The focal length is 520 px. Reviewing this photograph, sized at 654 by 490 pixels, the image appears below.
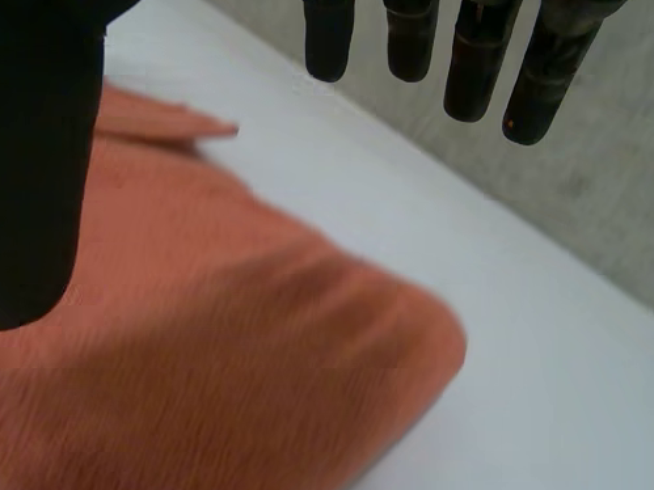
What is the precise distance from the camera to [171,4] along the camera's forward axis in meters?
0.747

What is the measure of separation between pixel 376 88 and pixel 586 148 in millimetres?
292

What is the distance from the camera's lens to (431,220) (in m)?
0.538

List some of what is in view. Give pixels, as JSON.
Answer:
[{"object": "towel", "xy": [195, 395]}, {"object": "desk", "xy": [562, 473]}]

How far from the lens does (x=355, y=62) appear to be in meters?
0.763

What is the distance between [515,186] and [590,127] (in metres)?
0.109

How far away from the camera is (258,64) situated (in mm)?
703

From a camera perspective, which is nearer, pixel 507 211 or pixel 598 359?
pixel 598 359

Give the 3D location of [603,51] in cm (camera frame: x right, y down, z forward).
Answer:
(31.6, -22.1, 60.4)

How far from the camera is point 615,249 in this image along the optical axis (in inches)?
24.96

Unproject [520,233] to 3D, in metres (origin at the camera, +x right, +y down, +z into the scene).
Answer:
(0.234, -0.013, 0.632)

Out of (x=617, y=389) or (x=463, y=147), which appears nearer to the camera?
(x=617, y=389)

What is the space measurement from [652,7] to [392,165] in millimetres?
324

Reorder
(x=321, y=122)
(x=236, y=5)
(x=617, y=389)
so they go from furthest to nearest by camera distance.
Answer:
(x=236, y=5) → (x=321, y=122) → (x=617, y=389)

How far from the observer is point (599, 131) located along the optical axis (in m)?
0.621

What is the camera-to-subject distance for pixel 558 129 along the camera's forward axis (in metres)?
0.642

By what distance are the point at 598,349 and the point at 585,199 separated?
0.228m

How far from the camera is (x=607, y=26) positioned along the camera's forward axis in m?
0.597
